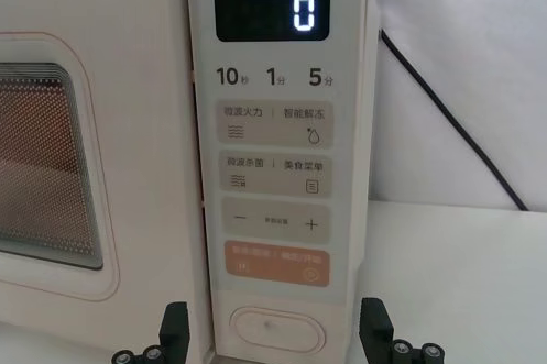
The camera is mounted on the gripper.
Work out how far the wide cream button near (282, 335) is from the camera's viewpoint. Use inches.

It's roughly 10.0 in from the lens.

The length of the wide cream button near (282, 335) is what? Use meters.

It's about 0.056 m long.

